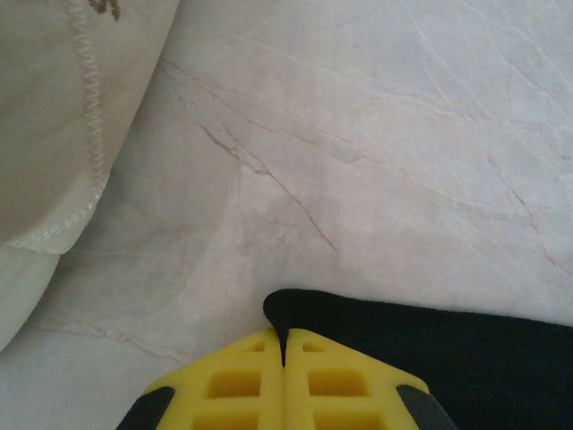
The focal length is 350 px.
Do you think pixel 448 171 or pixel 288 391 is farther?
pixel 448 171

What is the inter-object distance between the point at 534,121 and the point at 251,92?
82 millimetres

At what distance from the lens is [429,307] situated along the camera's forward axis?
9.8cm

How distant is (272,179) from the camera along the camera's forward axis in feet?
0.331

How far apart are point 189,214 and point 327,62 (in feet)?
0.196

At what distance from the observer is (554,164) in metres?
0.099

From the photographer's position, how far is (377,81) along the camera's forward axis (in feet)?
0.334

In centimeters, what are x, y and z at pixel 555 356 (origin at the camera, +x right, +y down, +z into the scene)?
(7.4, 3.8, 9.4)

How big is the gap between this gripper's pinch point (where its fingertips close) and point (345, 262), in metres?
0.029

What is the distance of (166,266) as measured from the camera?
100 millimetres

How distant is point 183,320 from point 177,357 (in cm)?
1.1

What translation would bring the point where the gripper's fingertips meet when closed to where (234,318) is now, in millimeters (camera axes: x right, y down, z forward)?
(-14, -6, 6)

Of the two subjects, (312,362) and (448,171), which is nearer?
(312,362)

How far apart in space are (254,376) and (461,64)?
0.332 feet

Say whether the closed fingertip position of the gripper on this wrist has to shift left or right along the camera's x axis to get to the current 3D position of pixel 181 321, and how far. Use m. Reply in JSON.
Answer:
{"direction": "left", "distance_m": 0.029}

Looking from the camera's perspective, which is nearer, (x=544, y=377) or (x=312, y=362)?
(x=312, y=362)

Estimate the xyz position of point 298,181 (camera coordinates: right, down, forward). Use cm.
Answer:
(0.5, -1.0, 10.1)

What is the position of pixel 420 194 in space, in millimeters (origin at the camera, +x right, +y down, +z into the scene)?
(40, -6, 100)

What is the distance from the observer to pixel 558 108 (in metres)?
0.100

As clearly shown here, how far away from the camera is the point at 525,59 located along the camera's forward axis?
101 millimetres

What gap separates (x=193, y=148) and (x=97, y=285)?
0.048 m

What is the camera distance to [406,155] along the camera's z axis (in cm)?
10.0

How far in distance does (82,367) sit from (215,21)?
108 mm

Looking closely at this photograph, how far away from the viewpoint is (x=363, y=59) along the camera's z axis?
4.03 inches
